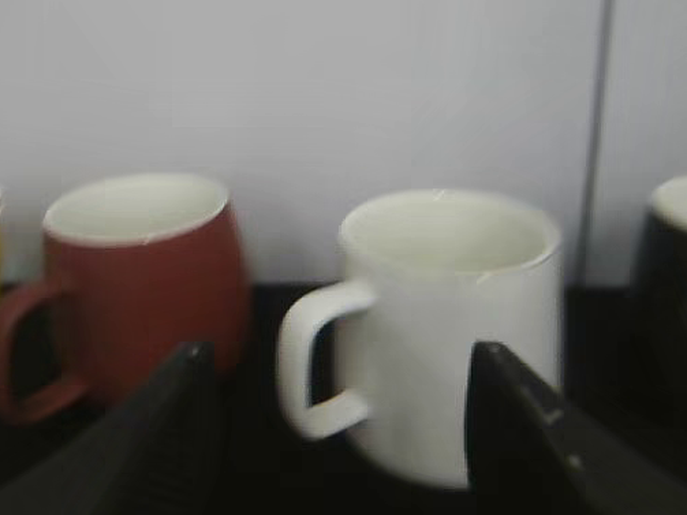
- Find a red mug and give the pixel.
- (138, 282)
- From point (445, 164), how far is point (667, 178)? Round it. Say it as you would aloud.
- Twelve centimetres.
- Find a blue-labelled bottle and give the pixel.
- No blue-labelled bottle visible.
